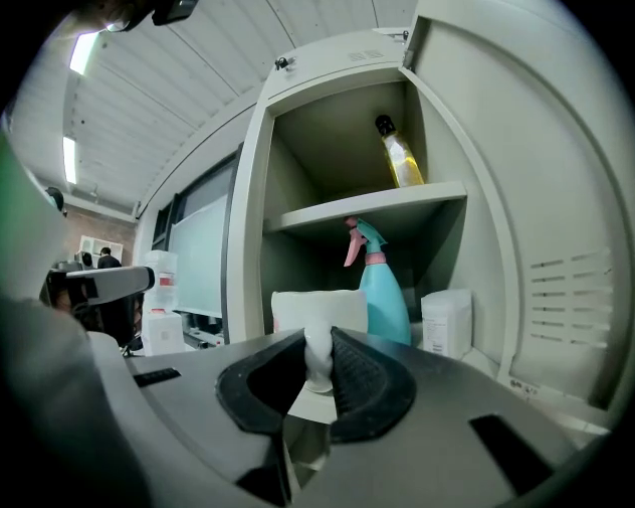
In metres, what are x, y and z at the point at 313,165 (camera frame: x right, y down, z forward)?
(-0.011, -0.256, 0.401)

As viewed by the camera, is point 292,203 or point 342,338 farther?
point 292,203

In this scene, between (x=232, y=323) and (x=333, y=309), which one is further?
(x=232, y=323)

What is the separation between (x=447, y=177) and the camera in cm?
16.1

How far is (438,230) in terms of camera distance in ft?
0.749

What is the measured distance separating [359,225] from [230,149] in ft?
6.816

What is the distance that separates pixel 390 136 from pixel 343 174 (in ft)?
0.808

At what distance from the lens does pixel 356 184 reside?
0.505 metres

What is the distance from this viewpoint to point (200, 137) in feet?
4.265

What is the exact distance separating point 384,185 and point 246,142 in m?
0.471

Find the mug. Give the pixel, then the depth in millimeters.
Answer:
(299, 312), 119 millimeters

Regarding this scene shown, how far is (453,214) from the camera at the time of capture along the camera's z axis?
170mm

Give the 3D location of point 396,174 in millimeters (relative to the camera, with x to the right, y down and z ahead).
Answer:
(122, -124, 203)

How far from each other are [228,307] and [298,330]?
3.86 inches

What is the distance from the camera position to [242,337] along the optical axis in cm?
14.2

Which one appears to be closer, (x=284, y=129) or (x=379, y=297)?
(x=379, y=297)

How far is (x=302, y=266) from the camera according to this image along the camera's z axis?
35.3cm

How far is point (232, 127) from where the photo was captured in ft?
3.936
